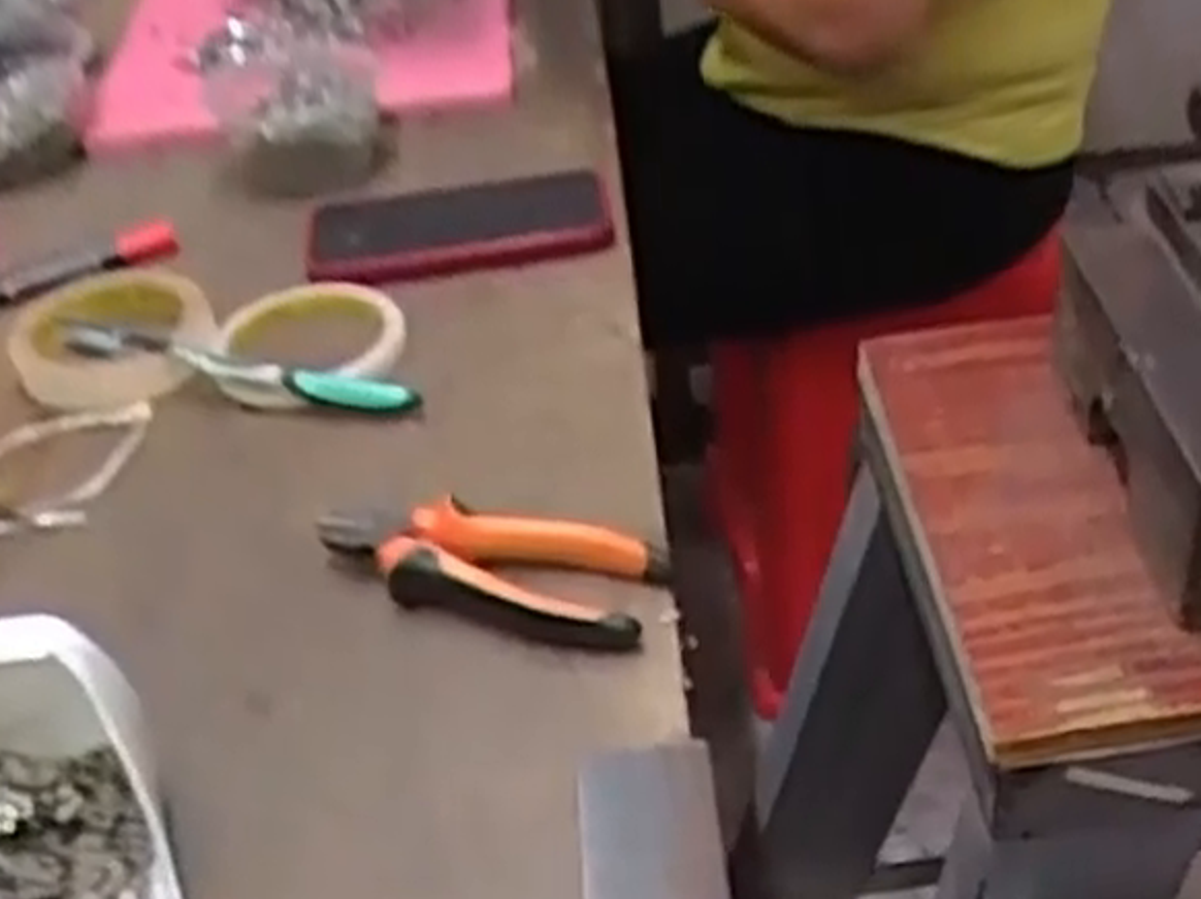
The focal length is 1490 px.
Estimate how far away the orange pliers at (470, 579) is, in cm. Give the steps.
Edges: (330, 517), (666, 583)
Physical size parallel to the image plane ≈ 14.3 cm
Size in the image = √((666 - 330)² + (583 - 517)²) = 342 px
Distance = focal length · physical size / size in the image = 1490 · 14.3 / 342 = 62.3 cm
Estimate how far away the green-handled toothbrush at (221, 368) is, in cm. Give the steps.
Edges: (62, 335), (418, 408)
Physical size parallel to the image plane ≈ 17.8 cm
Size in the image = √((418 - 62)² + (408 - 335)²) = 363 px
Distance = focal length · physical size / size in the image = 1490 · 17.8 / 363 = 73.1 cm
